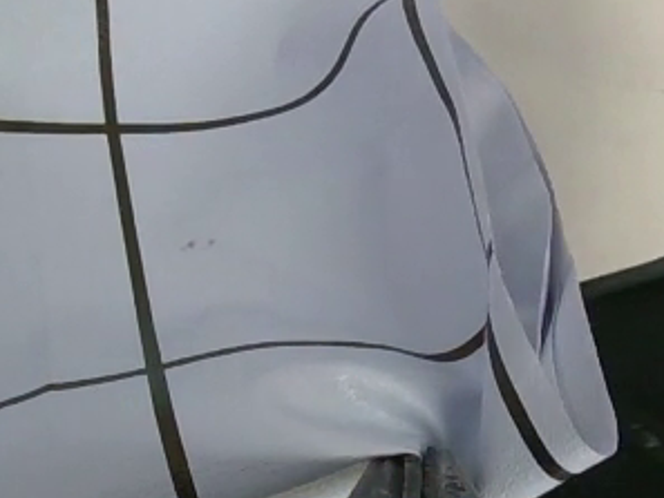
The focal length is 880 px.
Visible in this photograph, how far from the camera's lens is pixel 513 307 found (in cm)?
15.4

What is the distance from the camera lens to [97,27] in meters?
0.214

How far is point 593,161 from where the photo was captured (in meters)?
0.284

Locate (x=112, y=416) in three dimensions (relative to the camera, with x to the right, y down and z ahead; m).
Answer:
(-0.049, 0.038, 0.200)

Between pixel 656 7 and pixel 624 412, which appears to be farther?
pixel 656 7

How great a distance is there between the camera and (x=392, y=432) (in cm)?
14.9

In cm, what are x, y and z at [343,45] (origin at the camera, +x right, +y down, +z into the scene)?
(0.4, -5.2, 23.8)

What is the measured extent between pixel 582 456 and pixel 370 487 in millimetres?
56

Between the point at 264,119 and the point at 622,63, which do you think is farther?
the point at 622,63

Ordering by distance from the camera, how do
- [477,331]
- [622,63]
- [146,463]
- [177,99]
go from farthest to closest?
[622,63] > [177,99] > [146,463] > [477,331]

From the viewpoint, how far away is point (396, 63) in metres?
0.236

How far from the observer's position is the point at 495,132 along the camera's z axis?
163mm

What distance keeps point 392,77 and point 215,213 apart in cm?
5.9

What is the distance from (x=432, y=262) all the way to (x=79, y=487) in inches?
3.78

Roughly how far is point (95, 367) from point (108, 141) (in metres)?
0.052

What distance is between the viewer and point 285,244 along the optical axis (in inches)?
8.79

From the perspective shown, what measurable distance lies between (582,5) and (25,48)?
0.172 metres

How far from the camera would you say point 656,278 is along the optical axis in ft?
0.527

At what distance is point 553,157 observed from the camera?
0.276 metres

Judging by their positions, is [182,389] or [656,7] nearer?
[182,389]

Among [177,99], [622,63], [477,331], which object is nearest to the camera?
[477,331]

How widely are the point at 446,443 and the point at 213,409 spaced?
75 mm

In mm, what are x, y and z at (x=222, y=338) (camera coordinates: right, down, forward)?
(-26, 22, 213)
